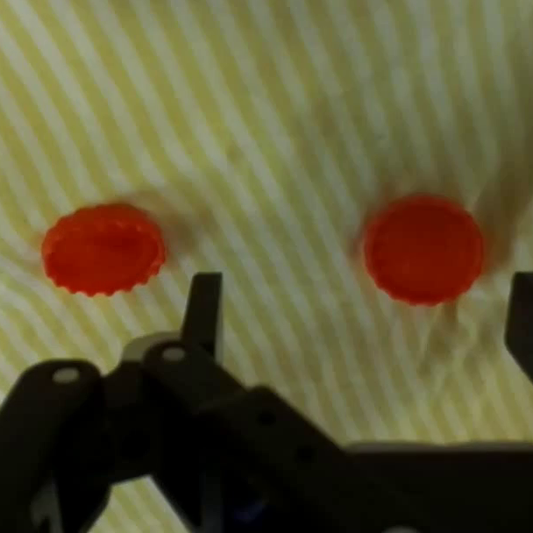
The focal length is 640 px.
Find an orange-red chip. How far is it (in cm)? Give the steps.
Position in the image: (425, 253)
Endpoints: (364, 249), (483, 249)
Size in pixels = 483 - 364 = 119 px
True size ≈ 3.1 cm
Distance from the camera = focal length * true size / size in pixels = 640 * 3.1 / 119 = 16.7 cm
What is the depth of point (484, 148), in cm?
15.7
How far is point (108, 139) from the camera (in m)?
0.155
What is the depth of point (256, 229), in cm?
16.7
